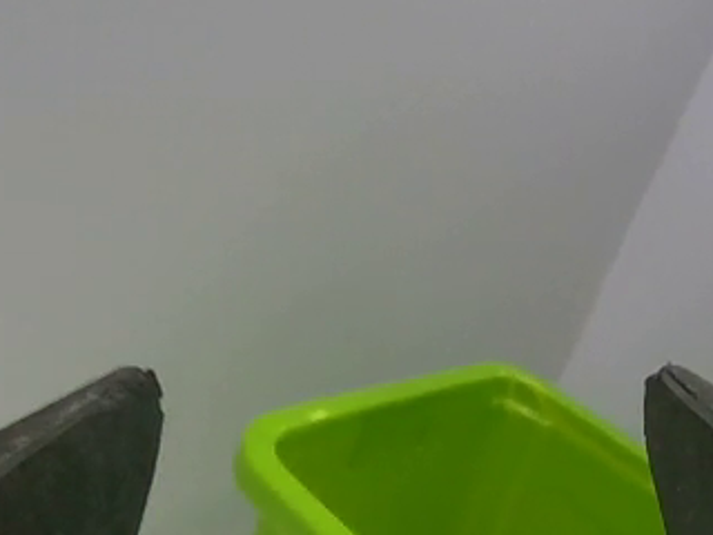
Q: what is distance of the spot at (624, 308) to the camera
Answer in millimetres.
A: Approx. 802 mm.
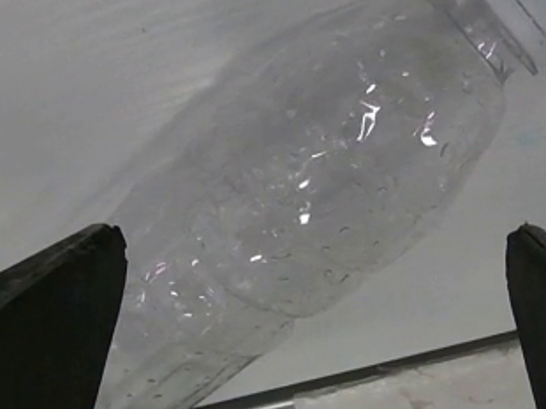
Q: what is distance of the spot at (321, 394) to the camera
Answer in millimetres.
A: Approx. 279 mm.
